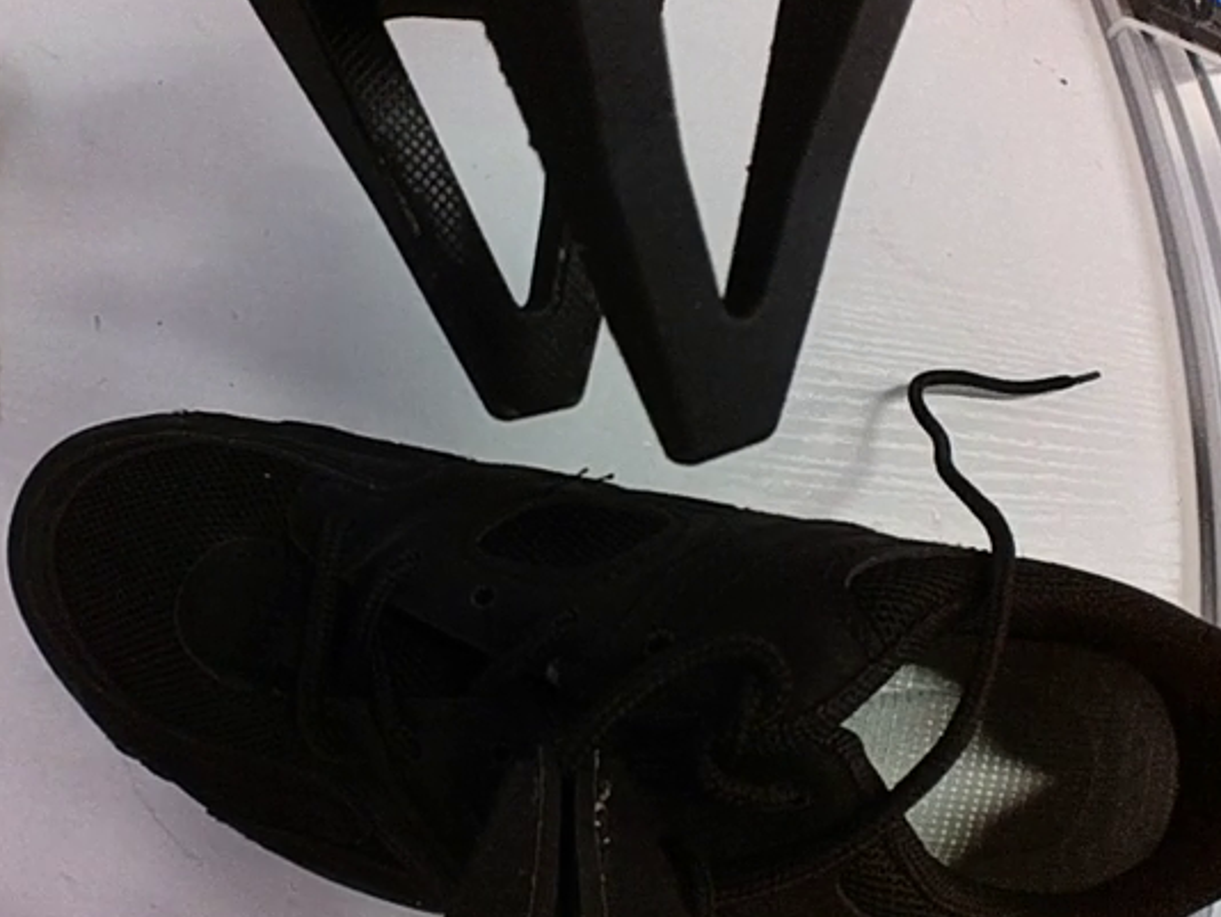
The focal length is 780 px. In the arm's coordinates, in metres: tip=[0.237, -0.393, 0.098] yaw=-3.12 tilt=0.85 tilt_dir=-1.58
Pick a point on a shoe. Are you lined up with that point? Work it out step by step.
Shoe: at (490, 732)
Where the gripper would land, going straight down: (566, 745)
Offset right in the picture ≈ -0.013 m
Offset up in the picture ≈ 0.005 m
Picture right, in the arm's axes = (cos(yaw), sin(yaw)) = (cos(-3.12), sin(-3.12)) = (-1.000, -0.022)
Picture up, in the arm's axes = (-sin(yaw), cos(yaw)) = (0.022, -1.000)
Move = offset right * picture right + offset up * picture up = -0.013 * (-1.000, -0.022) + 0.005 * (0.022, -1.000) = (0.013, -0.005) m
New position = tip + move = (0.237, -0.393) + (0.013, -0.005) = (0.250, -0.398) m
Distance to move = sqrt(0.013^2 + (-0.005)^2) = 0.014 m
Lined up (within 0.02 m)? 0.014 < 0.02, so yes
